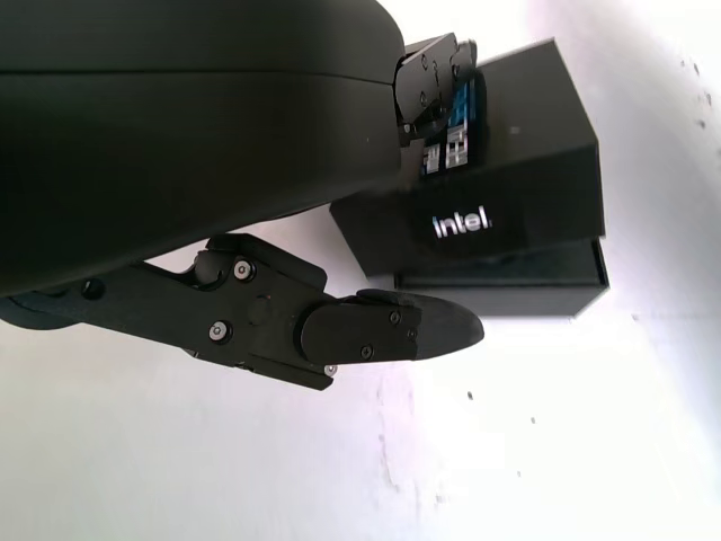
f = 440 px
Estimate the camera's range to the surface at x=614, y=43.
0.239 metres
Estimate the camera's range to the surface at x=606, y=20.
0.245 metres
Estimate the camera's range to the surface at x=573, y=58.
0.238 metres
